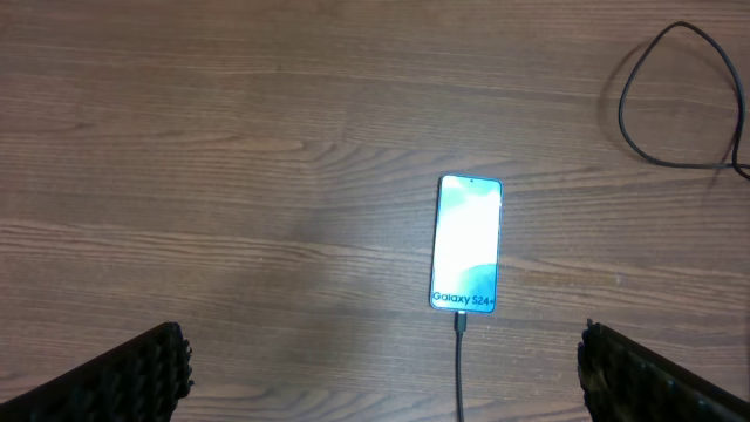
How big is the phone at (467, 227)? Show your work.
True span ≈ 15.5 cm
Endpoints: (462, 309), (471, 177)
Apparent span = √((471 - 462)² + (309 - 177)²) = 132 px
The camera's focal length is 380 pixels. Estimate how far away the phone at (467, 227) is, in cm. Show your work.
Depth = focal length × true span / apparent span = 380 × 15.5 / 132 = 44.6 cm
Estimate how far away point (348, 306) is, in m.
0.435
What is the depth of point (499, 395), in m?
0.429
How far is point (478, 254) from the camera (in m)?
0.444
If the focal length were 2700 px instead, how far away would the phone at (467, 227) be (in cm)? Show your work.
Depth = focal length × true span / apparent span = 2700 × 15.5 / 132 = 317.0 cm
